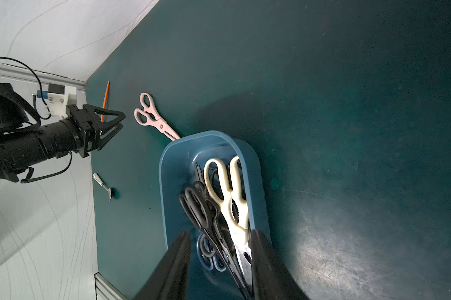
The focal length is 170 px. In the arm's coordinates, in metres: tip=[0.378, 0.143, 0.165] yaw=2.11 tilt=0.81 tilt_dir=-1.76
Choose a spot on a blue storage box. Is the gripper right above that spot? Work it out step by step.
Blue storage box: at (211, 284)
Going straight down, the gripper lands at: (289, 193)
Offset right in the image ~ -0.121 m
Offset up in the image ~ -0.156 m
Image right, in the arm's axes = (cos(yaw), sin(yaw)) = (cos(2.11), sin(2.11)) = (-0.513, 0.858)
Image up, in the arm's axes = (-sin(yaw), cos(yaw)) = (-0.858, -0.513)
Move = offset right * image right + offset up * image up = -0.121 * (-0.513, 0.858) + (-0.156) * (-0.858, -0.513) = (0.196, -0.024) m
New position = tip + move = (0.378, 0.143) + (0.196, -0.024) = (0.574, 0.119) m
Distance to move = sqrt(0.196**2 + (-0.024)**2) = 0.197 m
Lined up (within 0.02 m)? 0.197 >= 0.02, so no
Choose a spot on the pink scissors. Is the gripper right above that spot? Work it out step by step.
Pink scissors: at (154, 121)
Going straight down, the gripper lands at: (289, 193)
Offset right in the image ~ -0.284 m
Offset up in the image ~ 0.119 m
Image right, in the arm's axes = (cos(yaw), sin(yaw)) = (cos(2.11), sin(2.11)) = (-0.513, 0.858)
Image up, in the arm's axes = (-sin(yaw), cos(yaw)) = (-0.858, -0.513)
Move = offset right * image right + offset up * image up = -0.284 * (-0.513, 0.858) + 0.119 * (-0.858, -0.513) = (0.044, -0.305) m
New position = tip + move = (0.378, 0.143) + (0.044, -0.305) = (0.422, -0.162) m
Distance to move = sqrt(0.044**2 + (-0.305)**2) = 0.308 m
Lined up (within 0.02 m)? 0.308 >= 0.02, so no
